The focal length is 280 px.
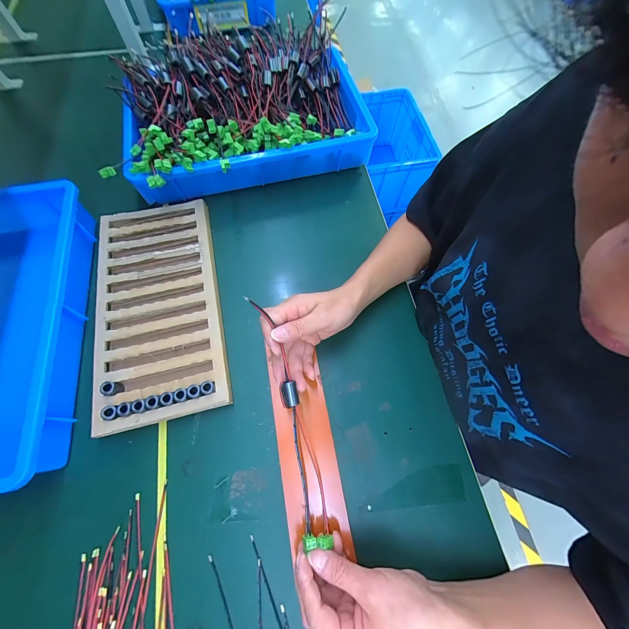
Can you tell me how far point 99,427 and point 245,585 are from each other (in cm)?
25.5

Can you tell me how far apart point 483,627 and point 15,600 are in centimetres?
47.5

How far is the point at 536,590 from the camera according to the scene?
283 mm

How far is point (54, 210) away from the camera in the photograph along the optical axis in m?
0.449

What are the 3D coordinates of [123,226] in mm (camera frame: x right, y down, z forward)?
(-316, -146, 470)

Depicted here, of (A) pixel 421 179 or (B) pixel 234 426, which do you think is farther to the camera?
(A) pixel 421 179

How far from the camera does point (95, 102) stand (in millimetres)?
522

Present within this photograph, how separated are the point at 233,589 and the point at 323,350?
0.955ft

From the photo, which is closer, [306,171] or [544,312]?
[544,312]

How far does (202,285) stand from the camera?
444 millimetres

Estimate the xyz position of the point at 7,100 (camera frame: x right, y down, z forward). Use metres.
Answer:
(-0.656, -0.456, 0.607)

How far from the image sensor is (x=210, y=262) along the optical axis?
45.8 cm

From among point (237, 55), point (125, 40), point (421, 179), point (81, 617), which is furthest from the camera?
point (421, 179)

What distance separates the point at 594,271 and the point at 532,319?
0.600 feet

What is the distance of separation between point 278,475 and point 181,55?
668 millimetres

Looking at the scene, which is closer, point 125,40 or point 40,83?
point 125,40

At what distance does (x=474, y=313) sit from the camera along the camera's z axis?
0.970 ft

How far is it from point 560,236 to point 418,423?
27.5 cm

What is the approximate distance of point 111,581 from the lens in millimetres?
318

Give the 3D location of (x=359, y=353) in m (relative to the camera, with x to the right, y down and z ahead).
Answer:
(0.067, 0.057, 0.418)

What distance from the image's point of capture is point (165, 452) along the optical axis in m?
0.368

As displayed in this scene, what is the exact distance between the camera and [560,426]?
0.229 meters

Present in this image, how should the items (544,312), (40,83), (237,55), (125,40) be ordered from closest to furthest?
(544,312) → (237,55) → (125,40) → (40,83)
